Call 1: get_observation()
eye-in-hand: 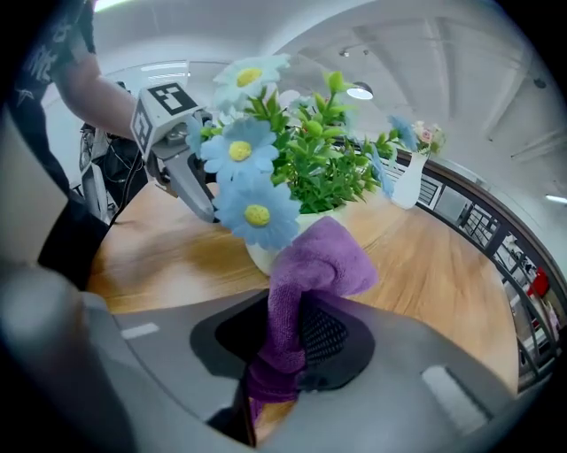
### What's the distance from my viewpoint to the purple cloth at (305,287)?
3.7 in.

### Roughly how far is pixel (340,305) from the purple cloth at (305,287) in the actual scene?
1.2 in.

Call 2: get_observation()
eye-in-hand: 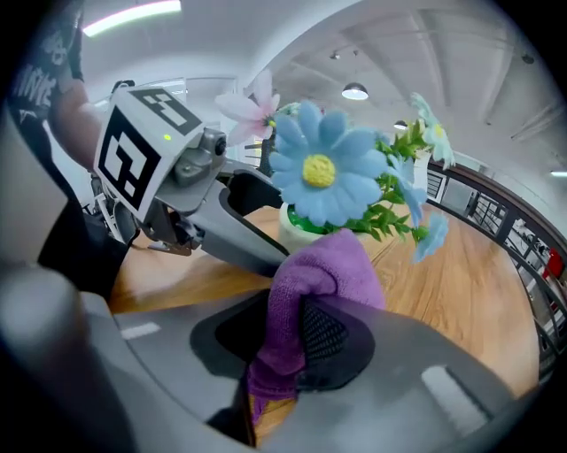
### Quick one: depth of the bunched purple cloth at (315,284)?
3.7 in.

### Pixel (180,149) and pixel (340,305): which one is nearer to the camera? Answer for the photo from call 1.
Pixel (340,305).

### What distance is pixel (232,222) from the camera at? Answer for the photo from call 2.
3.5 in.

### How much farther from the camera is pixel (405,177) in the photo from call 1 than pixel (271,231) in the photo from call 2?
4.7 in.

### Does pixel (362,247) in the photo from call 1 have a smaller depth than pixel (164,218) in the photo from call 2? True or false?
False.

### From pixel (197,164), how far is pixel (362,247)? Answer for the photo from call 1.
10.6 in.

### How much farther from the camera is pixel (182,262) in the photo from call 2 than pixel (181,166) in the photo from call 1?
2.1 in.

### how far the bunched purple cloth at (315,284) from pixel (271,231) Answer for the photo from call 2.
6.6 in.

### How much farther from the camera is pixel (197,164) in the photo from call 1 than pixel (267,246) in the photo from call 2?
1.8 in.

